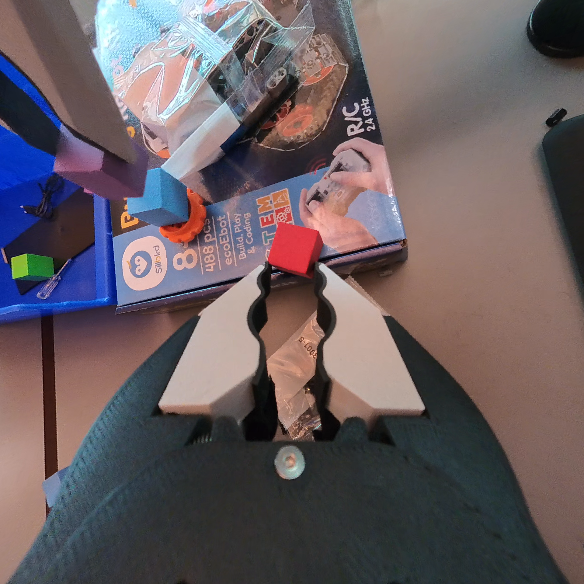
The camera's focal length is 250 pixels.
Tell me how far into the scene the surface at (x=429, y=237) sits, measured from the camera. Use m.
0.196

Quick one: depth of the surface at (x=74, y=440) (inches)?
10.6

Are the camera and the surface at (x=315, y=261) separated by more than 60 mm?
yes

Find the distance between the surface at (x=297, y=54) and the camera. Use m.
0.160

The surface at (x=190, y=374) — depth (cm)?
7.1

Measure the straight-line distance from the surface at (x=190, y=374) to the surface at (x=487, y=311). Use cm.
20.6

